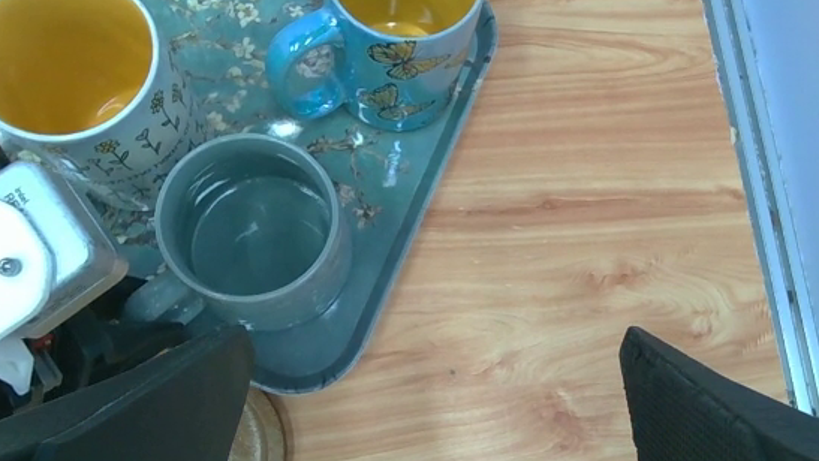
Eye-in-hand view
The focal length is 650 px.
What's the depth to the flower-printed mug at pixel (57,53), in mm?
338mm
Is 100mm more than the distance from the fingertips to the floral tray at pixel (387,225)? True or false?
false
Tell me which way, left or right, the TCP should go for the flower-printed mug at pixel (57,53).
left
